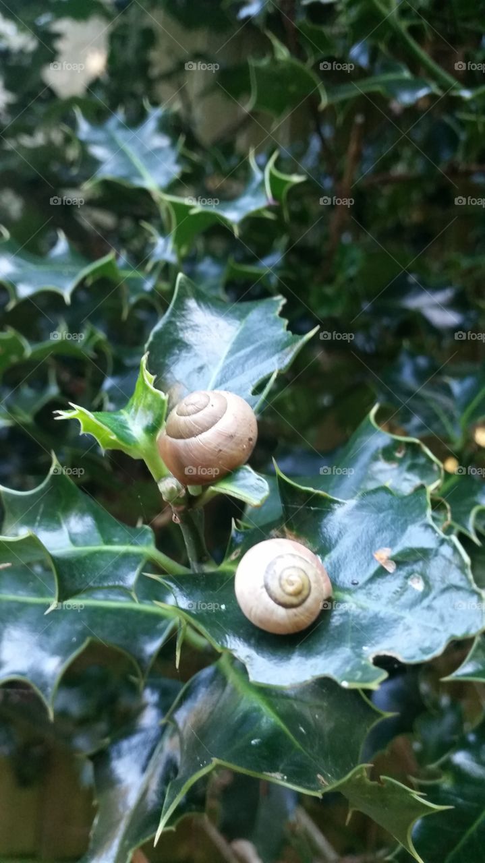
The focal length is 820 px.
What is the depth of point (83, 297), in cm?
29.7
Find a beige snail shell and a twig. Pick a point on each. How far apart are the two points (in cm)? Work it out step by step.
Beige snail shell: at (208, 437), depth ≈ 15.3 cm
Twig: at (346, 183), depth ≈ 28.1 cm
Offset in the image plane ≈ 9.6 cm
Depth offset = 28.1 - 15.3 = 12.8 cm
Total distance = sqrt(offset in the image plane^2 + depth offset^2) = sqrt(9.6^2 + 12.8^2) = 16.0 cm
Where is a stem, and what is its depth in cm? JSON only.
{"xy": [193, 536], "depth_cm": 17.2}
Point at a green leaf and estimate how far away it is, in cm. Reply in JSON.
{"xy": [265, 732], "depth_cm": 15.9}
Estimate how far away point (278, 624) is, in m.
0.150
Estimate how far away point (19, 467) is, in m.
0.294
